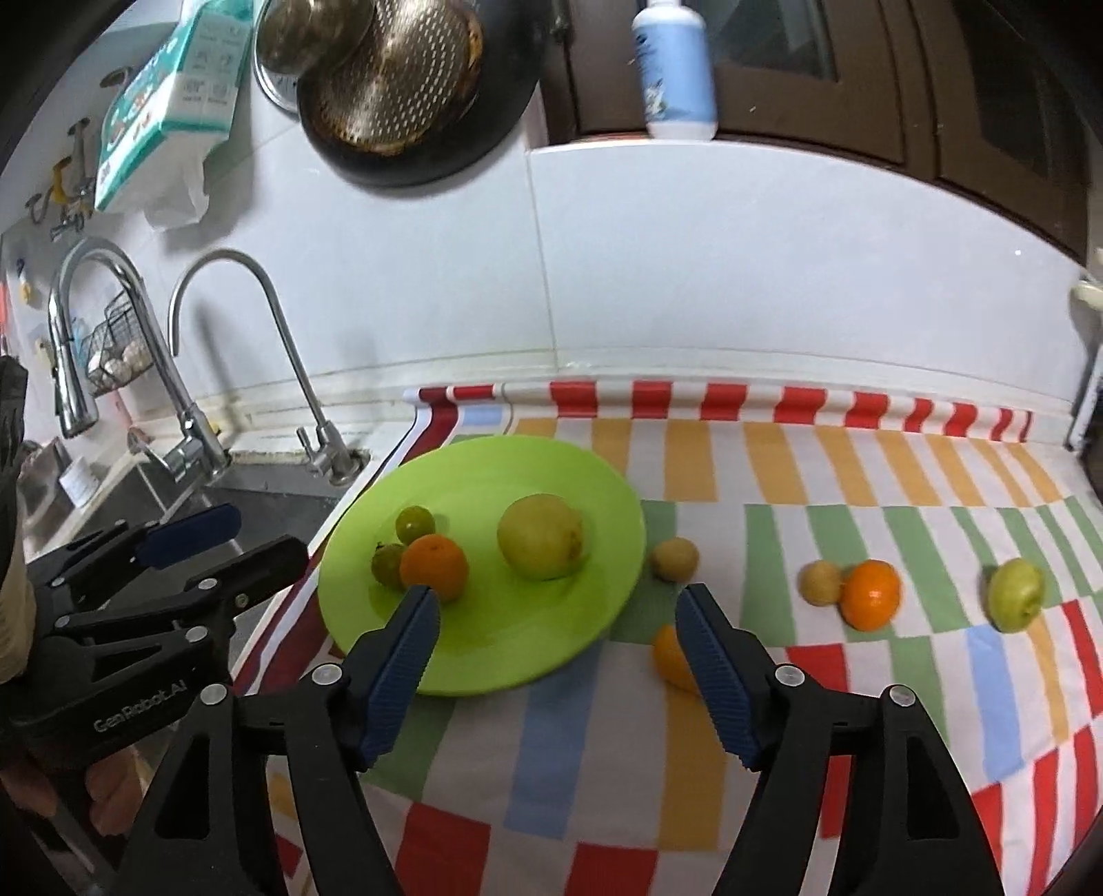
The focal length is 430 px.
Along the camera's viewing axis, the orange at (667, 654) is 187 mm out.
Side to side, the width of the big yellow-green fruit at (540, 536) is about 50 mm.
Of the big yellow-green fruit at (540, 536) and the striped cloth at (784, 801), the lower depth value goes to the striped cloth.
